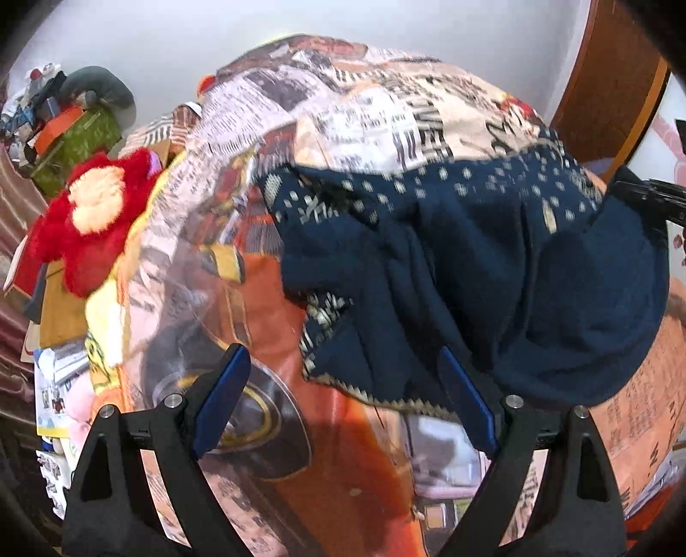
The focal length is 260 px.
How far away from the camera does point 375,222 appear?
252 millimetres

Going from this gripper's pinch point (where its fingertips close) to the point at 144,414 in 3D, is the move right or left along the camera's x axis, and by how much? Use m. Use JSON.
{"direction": "left", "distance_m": 0.064}

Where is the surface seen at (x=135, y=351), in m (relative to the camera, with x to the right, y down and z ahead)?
(-0.163, 0.060, 0.152)

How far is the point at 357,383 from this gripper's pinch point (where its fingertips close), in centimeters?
8.4

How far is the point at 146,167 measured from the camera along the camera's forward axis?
0.358 m

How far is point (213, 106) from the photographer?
1.308 feet

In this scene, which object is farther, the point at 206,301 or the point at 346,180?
the point at 346,180

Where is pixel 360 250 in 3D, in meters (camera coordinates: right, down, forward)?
(0.015, -0.023, 0.238)

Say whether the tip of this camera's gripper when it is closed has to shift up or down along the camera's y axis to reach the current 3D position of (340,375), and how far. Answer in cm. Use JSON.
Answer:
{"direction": "down", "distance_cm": 4.7}

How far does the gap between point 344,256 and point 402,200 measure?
0.277 feet

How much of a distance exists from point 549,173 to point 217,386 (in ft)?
1.228

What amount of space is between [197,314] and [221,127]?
362 mm

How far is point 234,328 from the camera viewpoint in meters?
0.197

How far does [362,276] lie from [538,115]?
0.644 meters

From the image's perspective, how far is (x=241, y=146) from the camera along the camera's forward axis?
331mm

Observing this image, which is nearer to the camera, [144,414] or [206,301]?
[144,414]

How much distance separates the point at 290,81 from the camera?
1.378ft

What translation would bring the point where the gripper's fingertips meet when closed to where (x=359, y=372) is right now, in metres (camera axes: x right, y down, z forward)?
(0.013, 0.042, 0.069)

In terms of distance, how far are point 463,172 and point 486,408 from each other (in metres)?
0.264

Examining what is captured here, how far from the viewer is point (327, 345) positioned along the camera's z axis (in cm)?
21.4

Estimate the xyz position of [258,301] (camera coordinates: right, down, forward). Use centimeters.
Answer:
(-7.3, 2.2, 21.7)

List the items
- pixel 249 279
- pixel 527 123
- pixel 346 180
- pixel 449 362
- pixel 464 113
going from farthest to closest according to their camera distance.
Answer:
pixel 527 123
pixel 464 113
pixel 346 180
pixel 249 279
pixel 449 362

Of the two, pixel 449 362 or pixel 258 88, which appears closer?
pixel 449 362

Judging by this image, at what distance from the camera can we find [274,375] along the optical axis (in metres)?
0.204

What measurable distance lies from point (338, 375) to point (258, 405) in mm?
71

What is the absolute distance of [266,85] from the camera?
41.3cm

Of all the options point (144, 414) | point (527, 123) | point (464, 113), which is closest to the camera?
point (144, 414)
